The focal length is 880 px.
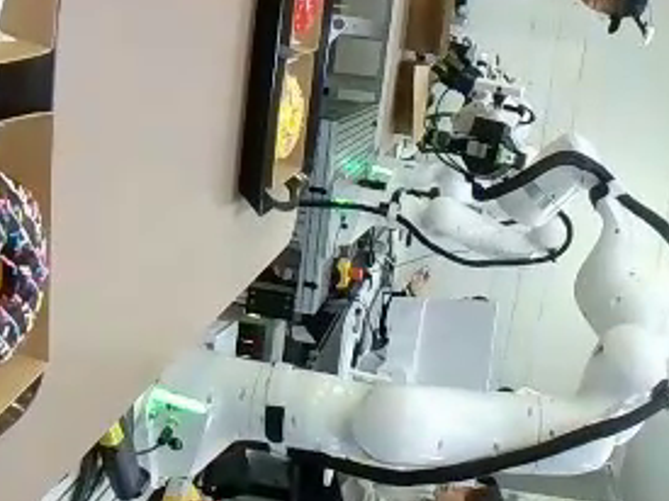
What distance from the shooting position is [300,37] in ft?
3.064

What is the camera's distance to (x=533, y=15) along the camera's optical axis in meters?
4.936

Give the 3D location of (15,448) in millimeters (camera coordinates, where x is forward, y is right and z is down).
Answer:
(509, -197, 120)

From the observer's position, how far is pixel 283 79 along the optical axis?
906 mm

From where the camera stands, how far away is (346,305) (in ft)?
9.279

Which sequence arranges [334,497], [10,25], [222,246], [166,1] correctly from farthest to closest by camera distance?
[334,497] → [222,246] → [166,1] → [10,25]

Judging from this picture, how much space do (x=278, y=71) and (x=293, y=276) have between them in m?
1.813

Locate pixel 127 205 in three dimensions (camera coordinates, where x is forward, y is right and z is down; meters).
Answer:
(0.641, -0.153, -0.034)

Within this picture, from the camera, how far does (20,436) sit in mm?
515

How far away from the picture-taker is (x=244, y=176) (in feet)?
3.074

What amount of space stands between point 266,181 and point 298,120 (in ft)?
0.356

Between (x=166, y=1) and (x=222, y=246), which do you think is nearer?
(x=166, y=1)

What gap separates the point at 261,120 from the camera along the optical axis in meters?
0.915

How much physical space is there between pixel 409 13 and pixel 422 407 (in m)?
1.729

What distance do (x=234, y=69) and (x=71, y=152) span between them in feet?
1.108

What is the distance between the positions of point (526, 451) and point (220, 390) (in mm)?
416

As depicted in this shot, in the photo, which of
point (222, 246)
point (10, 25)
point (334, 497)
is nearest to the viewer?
point (10, 25)

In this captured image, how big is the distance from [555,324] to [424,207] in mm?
2592

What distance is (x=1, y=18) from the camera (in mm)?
402

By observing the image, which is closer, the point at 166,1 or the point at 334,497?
the point at 166,1

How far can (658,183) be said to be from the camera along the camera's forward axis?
16.205 ft

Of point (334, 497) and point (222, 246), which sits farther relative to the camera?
point (334, 497)

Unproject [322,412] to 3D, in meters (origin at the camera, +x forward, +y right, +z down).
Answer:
(1.149, -0.017, 0.213)
